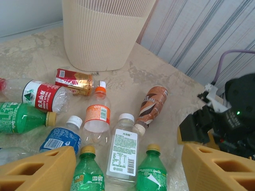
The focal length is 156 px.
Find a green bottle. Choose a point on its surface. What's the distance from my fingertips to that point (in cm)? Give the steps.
Where the fingertips would meet: at (126, 151), depth: about 9.4 cm
Green bottle: at (152, 175), depth: about 29.2 cm
Forward = object depth - fingertip depth = 29.2 - 9.4 = 19.8 cm
Right of the fingertips: about 4.9 cm
Down from the fingertips: about 11.9 cm
Distance = sqrt(forward^2 + right^2 + down^2) = sqrt(19.8^2 + 4.9^2 + 11.9^2) = 23.6 cm
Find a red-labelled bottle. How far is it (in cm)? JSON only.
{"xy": [43, 96], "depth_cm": 32.3}
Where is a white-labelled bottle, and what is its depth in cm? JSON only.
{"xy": [121, 153], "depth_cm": 32.0}
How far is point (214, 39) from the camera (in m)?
0.614
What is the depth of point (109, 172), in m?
0.292
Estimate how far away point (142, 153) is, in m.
0.378
